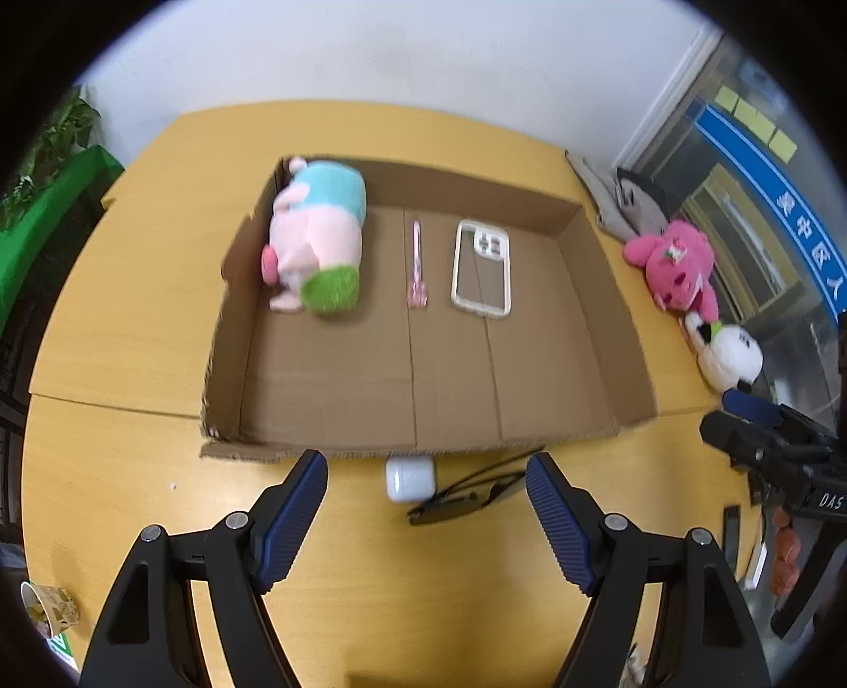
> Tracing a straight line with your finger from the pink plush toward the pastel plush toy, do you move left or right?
left
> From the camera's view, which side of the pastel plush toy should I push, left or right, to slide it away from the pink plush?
right
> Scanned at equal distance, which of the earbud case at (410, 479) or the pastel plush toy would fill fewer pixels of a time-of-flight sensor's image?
the earbud case
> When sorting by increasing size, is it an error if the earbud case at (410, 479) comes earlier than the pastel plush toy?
no
